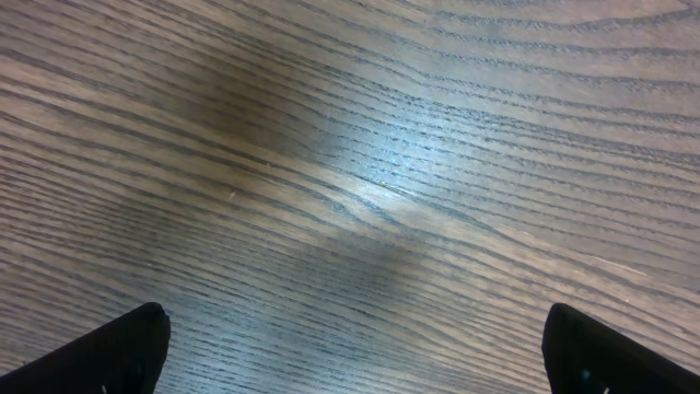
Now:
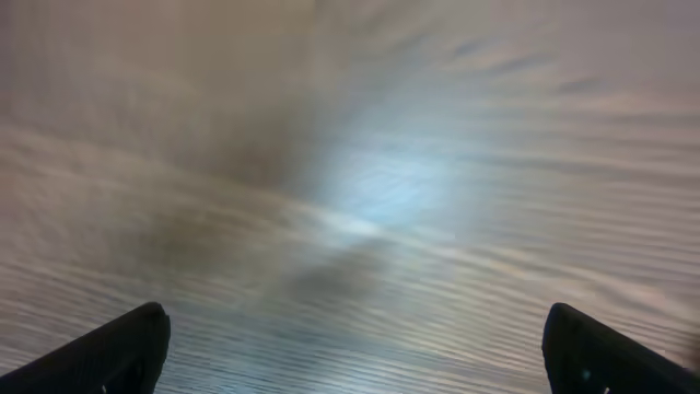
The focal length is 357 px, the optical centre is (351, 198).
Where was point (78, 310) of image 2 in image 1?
[69, 303]
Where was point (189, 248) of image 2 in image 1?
[212, 235]
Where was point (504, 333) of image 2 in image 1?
hidden
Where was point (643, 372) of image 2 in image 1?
on the gripper
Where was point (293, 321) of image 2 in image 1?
[339, 332]
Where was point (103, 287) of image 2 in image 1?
[100, 276]
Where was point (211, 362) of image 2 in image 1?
[235, 375]
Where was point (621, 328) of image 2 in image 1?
out of view
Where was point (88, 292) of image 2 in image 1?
[81, 282]
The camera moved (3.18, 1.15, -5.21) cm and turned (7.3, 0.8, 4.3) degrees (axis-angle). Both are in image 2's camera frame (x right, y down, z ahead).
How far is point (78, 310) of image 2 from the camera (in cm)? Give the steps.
Same point in image 1: (69, 303)
Lens distortion: small
Corrected for the turn = (69, 303) rotated by (-7.3, -0.8, -4.3) degrees = (57, 379)
Shift in y = 379 - 310 = 69 px
Pixels from centre = 379 - 198 = 181 px
Depth = (focal length * move down - pixels from centre * move ahead) / shift = (357 * 1.15 - 181 * (-5.21)) / 69 = (410.55 - (-943.01)) / 69 = 1353.56 / 69 = 19.6 cm
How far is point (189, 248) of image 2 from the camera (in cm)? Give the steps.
Same point in image 1: (212, 235)
Lens distortion: small
Corrected for the turn = (212, 235) rotated by (-7.3, -0.8, -4.3) degrees = (208, 293)
Shift in y = 293 - 248 = 45 px
Pixels from centre = 293 - 198 = 95 px
Depth = (focal length * move down - pixels from centre * move ahead) / shift = (357 * 1.15 - 95 * (-5.21)) / 45 = (410.55 - (-494.95)) / 45 = 905.5 / 45 = 20.1 cm
